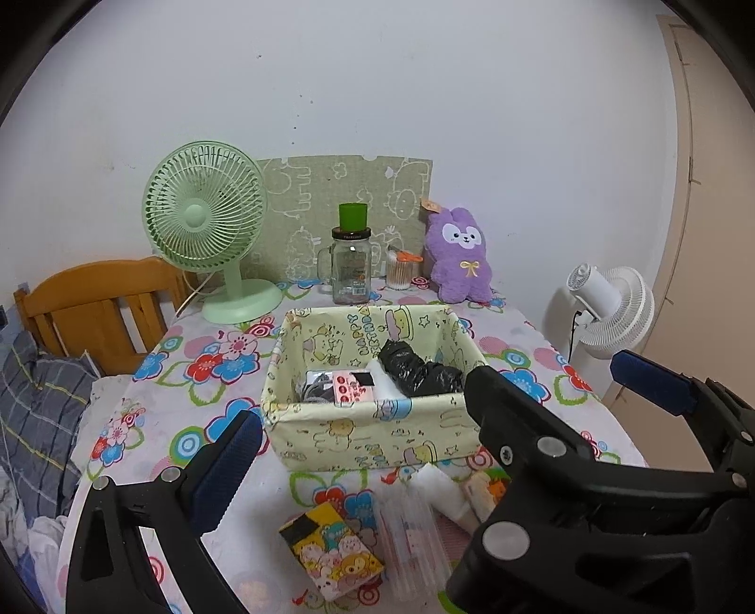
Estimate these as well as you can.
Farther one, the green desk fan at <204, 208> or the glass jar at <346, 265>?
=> The glass jar.
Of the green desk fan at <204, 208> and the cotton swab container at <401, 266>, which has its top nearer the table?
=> The cotton swab container.
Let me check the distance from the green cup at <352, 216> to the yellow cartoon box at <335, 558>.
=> 48.1 cm.
